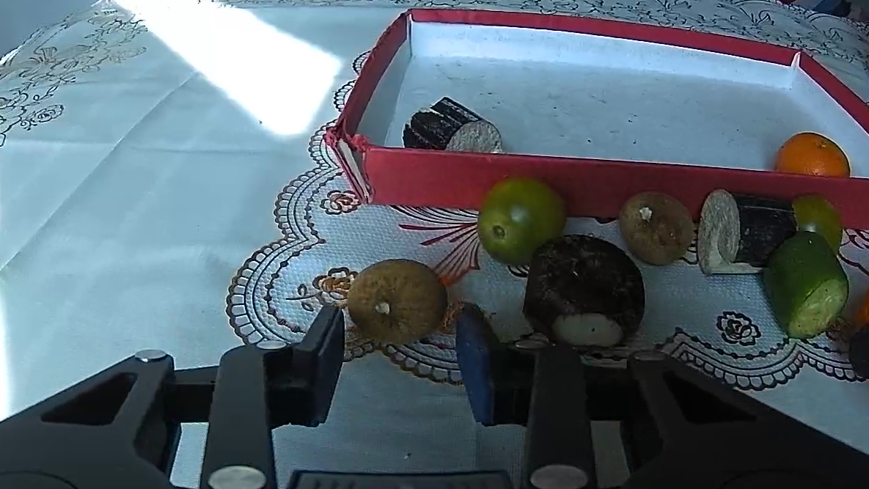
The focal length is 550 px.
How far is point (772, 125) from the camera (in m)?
0.293
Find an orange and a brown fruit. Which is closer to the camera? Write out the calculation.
Orange: at (810, 154), depth ≈ 20.8 cm
Brown fruit: at (399, 296), depth ≈ 16.1 cm
Compare the depths: 16.1 < 20.8
Closer to the camera: brown fruit
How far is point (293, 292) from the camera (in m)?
0.192
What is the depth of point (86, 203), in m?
0.234
